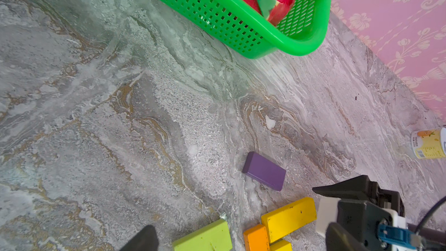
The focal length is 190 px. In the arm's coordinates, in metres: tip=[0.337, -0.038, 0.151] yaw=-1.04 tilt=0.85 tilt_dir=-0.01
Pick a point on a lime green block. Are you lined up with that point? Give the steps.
Lime green block: pixel (202, 247)
Spot straight below the gripper: (179, 199)
Gap right in the image ~ 0.023 m
Gap up in the image ~ -0.045 m
Image right, in the arm's axes = (cos(yaw), sin(yaw)) = (cos(-1.04), sin(-1.04)) = (0.506, -0.862)
Image up, in the arm's axes = (-sin(yaw), cos(yaw)) = (0.862, 0.506)
Move = gap right * image right + gap up * image up = 0.023 * (0.506, -0.862) + (-0.045) * (0.862, 0.506) = (-0.027, -0.043) m
Target = tip + move = (0.337, -0.038) + (-0.027, -0.043) = (0.310, -0.081) m
Distance to move = sqrt((-0.027)**2 + (-0.043)**2) = 0.051 m
Lined up (within 0.02 m)? 0.051 >= 0.02, so no
